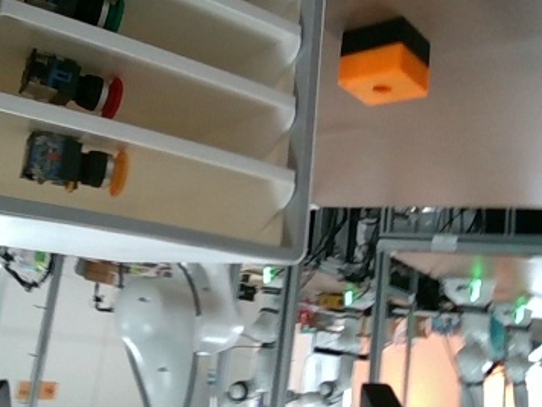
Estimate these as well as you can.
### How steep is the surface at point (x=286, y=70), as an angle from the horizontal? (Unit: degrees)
85 deg.

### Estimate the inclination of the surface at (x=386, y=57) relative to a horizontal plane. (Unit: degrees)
87 deg.

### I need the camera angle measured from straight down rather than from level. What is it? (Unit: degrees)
78 deg.

